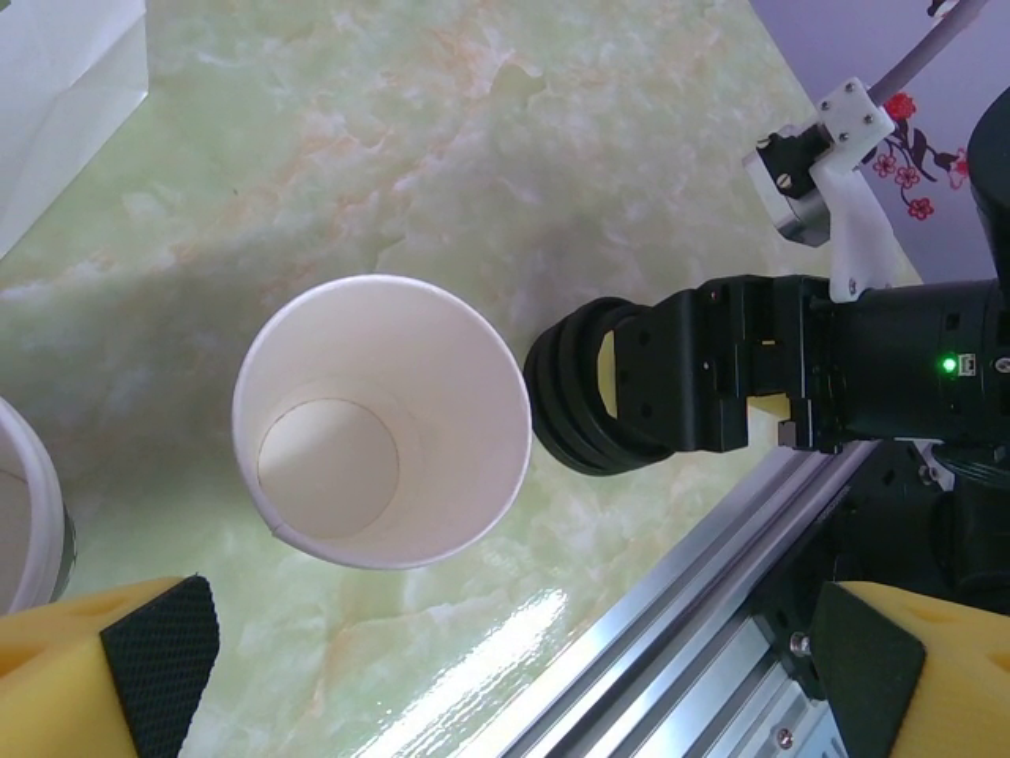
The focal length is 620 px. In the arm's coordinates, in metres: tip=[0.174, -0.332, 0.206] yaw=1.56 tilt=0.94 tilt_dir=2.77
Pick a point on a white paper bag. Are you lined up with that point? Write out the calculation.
White paper bag: at (71, 54)
Where the gripper would land, going straight down: (312, 589)
Error right in the picture ≈ -0.114 m
Error up in the picture ≈ 0.175 m
Picture right, in the arm's axes = (cos(yaw), sin(yaw)) = (cos(1.56), sin(1.56)) = (0.011, 1.000)
Picture up, in the arm's axes = (-sin(yaw), cos(yaw)) = (-1.000, 0.011)
Move = error right × picture right + error up × picture up = -0.114 × (0.011, 1.000) + 0.175 × (-1.000, 0.011) = (-0.176, -0.112) m
New position = tip + move = (0.174, -0.332) + (-0.176, -0.112) = (-0.002, -0.444) m
Length of the move = √((-0.176)² + (-0.112)²) = 0.209 m
Lined up (within 0.02 m)? 0.209 ≥ 0.02, so no
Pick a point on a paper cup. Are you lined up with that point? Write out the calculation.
Paper cup: at (381, 409)
Where the gripper would land, going straight down: (312, 589)
Error right in the picture ≈ 0.018 m
Error up in the picture ≈ 0.076 m
Picture right, in the arm's axes = (cos(yaw), sin(yaw)) = (cos(1.56), sin(1.56)) = (0.011, 1.000)
Picture up, in the arm's axes = (-sin(yaw), cos(yaw)) = (-1.000, 0.011)
Move = error right × picture right + error up × picture up = 0.018 × (0.011, 1.000) + 0.076 × (-1.000, 0.011) = (-0.076, 0.019) m
New position = tip + move = (0.174, -0.332) + (-0.076, 0.019) = (0.098, -0.313) m
Length of the move = √((-0.076)² + 0.019²) = 0.078 m
Lined up (within 0.02 m)? 0.078 ≥ 0.02, so no
